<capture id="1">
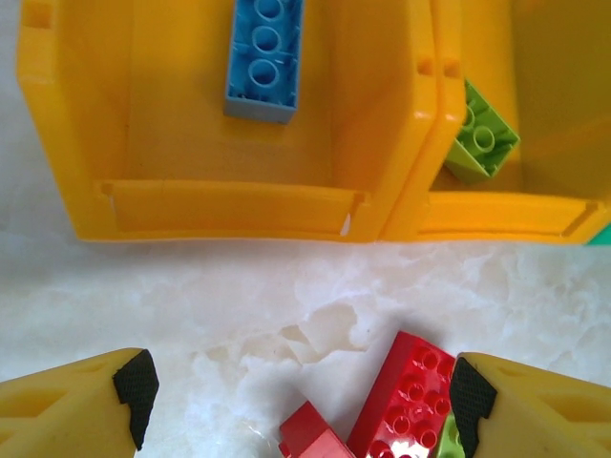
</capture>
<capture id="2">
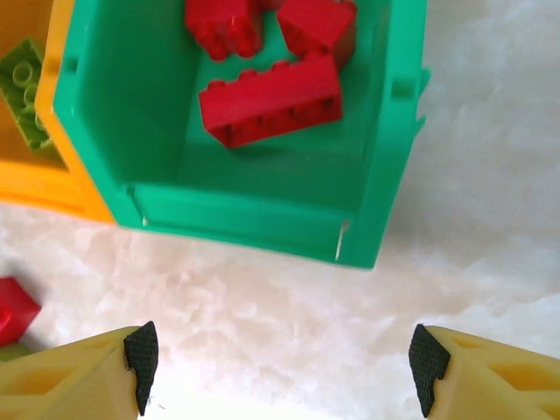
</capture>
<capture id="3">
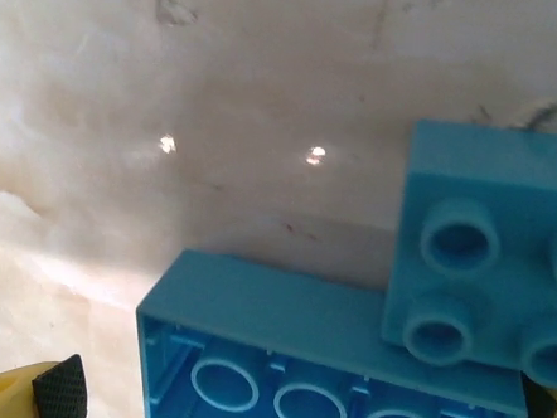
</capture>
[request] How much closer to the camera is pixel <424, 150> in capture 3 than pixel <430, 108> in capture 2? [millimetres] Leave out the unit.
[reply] 99
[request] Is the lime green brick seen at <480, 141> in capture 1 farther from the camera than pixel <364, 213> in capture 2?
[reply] yes
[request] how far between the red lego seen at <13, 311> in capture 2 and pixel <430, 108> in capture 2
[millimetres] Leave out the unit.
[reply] 253
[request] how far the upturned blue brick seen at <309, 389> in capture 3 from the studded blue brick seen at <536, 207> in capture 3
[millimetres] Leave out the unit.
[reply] 54
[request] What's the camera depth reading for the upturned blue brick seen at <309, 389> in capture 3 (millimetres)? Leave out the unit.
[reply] 95
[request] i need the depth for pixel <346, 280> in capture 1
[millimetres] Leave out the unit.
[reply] 194
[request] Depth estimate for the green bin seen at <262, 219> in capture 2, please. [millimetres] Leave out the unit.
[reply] 140
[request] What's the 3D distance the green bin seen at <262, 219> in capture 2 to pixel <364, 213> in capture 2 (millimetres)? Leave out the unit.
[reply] 42
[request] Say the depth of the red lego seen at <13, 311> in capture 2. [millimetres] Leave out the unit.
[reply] 195
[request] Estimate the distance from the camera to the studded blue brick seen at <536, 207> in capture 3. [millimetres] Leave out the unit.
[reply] 65
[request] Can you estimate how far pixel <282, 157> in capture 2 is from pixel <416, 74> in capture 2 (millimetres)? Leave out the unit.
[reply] 93
